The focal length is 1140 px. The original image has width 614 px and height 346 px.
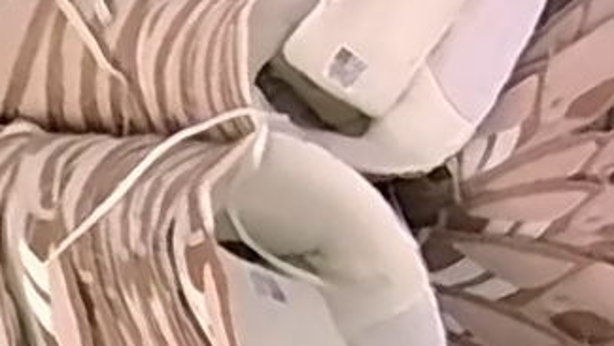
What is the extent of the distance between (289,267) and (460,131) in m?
0.139

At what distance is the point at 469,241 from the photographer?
0.780m

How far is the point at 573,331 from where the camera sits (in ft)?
2.511

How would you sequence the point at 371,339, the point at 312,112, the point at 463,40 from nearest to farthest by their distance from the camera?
the point at 371,339
the point at 463,40
the point at 312,112

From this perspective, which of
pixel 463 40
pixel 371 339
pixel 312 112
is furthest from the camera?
pixel 312 112

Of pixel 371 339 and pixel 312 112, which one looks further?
pixel 312 112

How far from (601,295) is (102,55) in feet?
1.234

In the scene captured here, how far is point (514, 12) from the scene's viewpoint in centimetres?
72.6

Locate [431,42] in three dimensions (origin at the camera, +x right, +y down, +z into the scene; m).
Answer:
(0.082, -0.086, 0.749)

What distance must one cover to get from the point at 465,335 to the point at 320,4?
0.773 feet

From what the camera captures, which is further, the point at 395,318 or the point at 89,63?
the point at 89,63

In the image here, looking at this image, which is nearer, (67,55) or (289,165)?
(289,165)

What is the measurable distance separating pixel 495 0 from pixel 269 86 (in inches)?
6.76

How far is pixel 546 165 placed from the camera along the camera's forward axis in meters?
0.767

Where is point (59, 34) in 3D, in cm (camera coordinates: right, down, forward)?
(-17.4, -9.7, 79.2)

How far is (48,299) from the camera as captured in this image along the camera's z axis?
688 mm

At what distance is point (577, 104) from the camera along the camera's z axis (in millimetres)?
756

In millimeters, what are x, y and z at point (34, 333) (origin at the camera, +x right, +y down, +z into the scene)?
(-168, 99, 699)

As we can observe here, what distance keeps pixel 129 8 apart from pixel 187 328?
0.891 feet

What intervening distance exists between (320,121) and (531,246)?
0.568 feet

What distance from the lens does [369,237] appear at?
690 mm

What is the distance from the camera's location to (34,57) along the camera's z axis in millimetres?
799

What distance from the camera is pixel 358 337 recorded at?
2.165 ft
